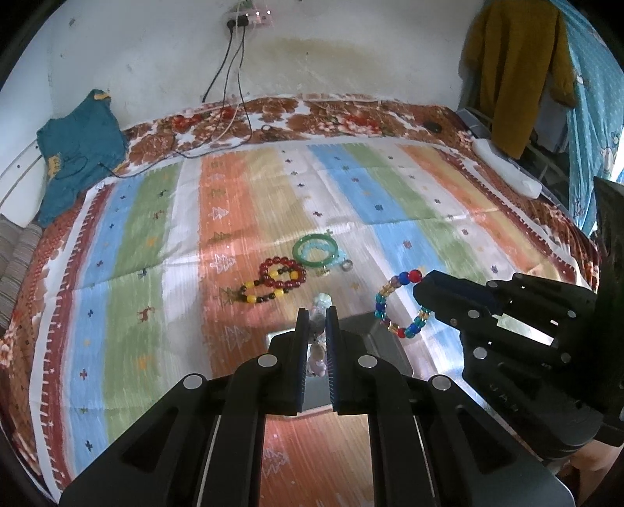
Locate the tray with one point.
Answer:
(386, 343)

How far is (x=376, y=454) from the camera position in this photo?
44mm

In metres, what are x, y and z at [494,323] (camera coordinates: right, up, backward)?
(0.093, -0.035, -0.097)

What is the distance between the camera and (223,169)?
1.789 feet

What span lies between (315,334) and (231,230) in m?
0.343

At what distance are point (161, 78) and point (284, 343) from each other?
1.087 metres

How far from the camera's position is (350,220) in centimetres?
45.8

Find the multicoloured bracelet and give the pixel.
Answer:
(381, 300)

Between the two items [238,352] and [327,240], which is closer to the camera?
[238,352]

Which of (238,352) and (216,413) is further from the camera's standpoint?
(238,352)

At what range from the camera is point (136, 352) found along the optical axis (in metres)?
0.244

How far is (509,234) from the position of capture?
19.97 inches

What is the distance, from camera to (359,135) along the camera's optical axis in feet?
2.568

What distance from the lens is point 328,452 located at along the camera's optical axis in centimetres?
19.7

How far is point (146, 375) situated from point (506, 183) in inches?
47.86

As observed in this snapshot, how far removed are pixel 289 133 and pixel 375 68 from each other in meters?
0.584

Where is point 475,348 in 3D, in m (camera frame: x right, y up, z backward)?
(0.074, -0.042, -0.088)

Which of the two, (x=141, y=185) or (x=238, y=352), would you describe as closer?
(x=238, y=352)

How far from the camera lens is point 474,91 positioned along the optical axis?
0.873 m
